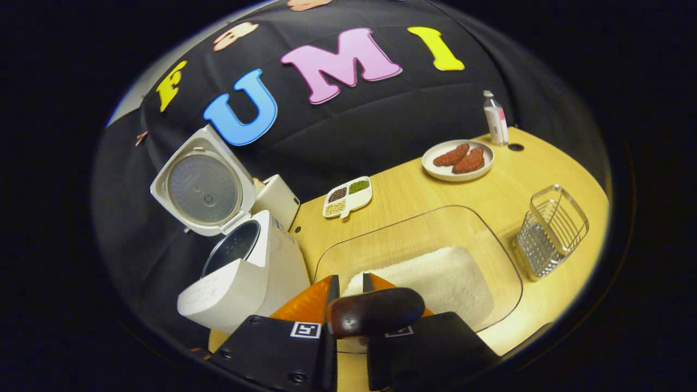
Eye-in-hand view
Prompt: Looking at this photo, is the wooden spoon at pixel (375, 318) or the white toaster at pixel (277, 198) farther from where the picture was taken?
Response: The white toaster

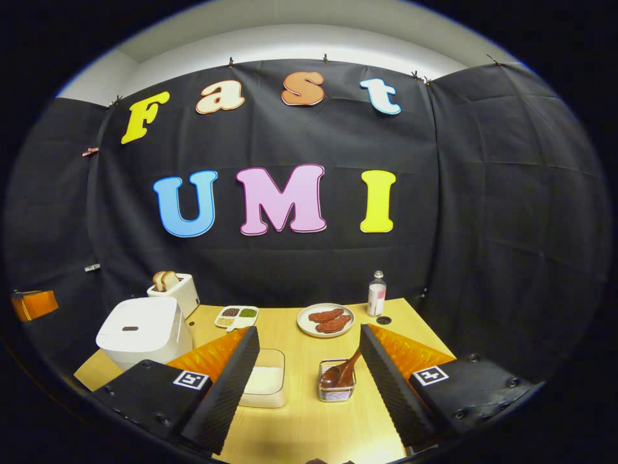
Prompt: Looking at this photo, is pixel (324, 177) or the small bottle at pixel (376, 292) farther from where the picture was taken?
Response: Pixel (324, 177)

